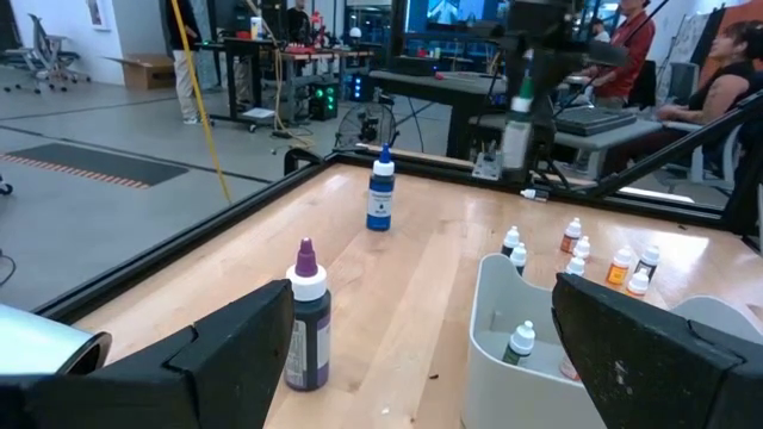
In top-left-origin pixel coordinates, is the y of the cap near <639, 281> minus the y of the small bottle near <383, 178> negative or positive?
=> positive
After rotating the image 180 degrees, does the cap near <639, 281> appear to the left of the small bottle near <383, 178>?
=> yes
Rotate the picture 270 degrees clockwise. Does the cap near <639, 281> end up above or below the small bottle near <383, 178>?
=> above
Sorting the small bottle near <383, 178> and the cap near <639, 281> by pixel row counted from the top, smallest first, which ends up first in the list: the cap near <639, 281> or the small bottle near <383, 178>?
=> the small bottle
